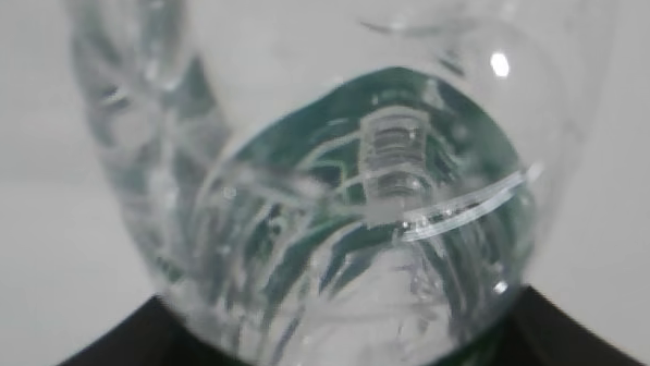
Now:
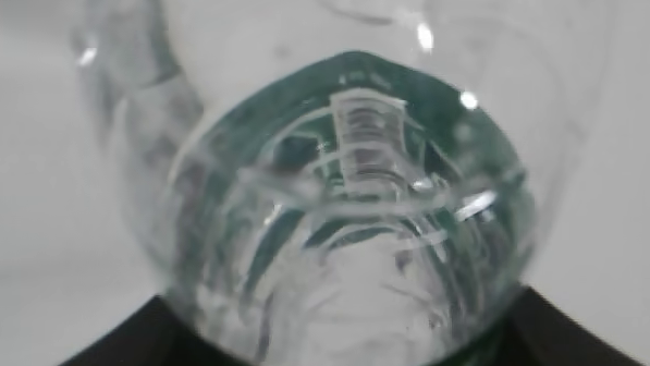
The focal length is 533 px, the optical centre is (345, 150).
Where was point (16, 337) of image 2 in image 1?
out of view
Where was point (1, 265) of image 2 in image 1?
out of view
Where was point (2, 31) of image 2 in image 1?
out of view
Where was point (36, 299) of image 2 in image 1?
out of view
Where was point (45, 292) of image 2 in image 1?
out of view
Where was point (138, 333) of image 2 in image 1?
on the gripper
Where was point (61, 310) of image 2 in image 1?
out of view
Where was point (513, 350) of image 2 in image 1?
on the gripper
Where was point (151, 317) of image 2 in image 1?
on the gripper
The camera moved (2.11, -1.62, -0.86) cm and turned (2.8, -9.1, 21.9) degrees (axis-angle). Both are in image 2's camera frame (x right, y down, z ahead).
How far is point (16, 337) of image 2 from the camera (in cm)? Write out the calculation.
In image 1: out of view, so can't triangulate
Estimated depth ≈ 23.5 cm
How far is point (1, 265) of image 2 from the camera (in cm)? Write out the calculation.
In image 1: out of view, so can't triangulate
Estimated depth ≈ 23.0 cm
